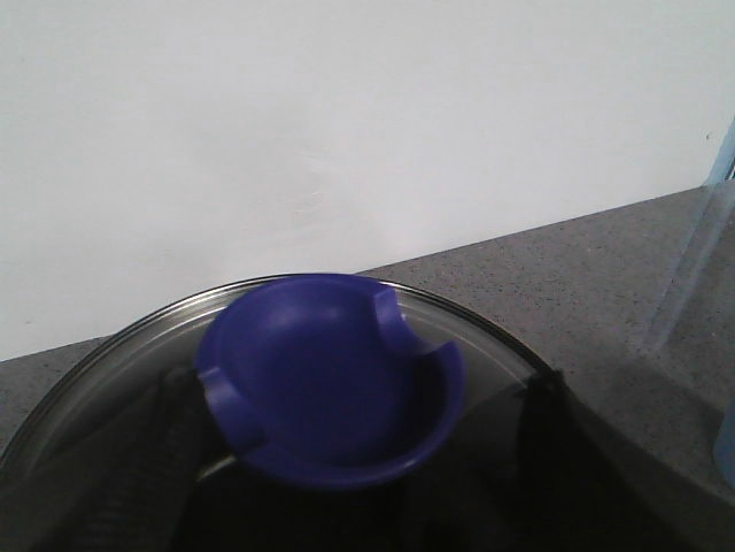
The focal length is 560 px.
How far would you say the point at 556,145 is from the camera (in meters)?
0.500

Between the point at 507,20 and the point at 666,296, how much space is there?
0.259m

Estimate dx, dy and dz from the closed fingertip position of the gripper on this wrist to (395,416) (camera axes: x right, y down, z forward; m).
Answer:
(0.007, 0.004, 0.013)

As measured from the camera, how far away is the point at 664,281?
0.488 metres

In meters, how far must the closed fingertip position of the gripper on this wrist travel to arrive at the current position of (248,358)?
0.034

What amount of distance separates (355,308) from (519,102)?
0.358m

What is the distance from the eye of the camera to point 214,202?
0.373 metres

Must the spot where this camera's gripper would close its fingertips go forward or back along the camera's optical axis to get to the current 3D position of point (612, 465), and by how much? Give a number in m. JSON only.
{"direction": "back", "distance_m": 0.034}

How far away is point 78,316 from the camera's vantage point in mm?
374

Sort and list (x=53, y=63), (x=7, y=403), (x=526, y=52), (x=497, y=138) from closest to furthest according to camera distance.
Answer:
(x=53, y=63) → (x=7, y=403) → (x=526, y=52) → (x=497, y=138)

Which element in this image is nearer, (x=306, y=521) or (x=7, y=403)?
(x=306, y=521)

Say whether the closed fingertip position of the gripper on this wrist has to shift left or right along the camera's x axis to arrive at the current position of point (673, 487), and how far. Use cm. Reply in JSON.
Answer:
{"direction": "right", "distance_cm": 4.2}

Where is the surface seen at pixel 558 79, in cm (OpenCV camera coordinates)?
(15.4, -14.0, 46.2)

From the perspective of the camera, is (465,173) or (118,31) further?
(465,173)

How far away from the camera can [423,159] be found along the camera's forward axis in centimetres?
43.8

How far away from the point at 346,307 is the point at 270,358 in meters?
0.024

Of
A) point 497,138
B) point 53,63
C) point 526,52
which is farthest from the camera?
point 497,138

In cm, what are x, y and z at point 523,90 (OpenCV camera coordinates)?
(12.3, -12.9, 45.1)

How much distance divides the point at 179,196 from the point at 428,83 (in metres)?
0.189

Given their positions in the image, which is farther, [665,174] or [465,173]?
[665,174]

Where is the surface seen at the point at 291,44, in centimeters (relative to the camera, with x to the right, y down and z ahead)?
(-4.7, -12.7, 34.6)

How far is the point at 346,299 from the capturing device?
5.91 inches

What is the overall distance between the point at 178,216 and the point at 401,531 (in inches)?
10.30

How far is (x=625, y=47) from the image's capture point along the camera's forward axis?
0.476m

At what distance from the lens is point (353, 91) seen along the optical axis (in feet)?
1.250

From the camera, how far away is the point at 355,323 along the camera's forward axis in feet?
0.485

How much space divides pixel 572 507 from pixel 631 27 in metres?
0.473
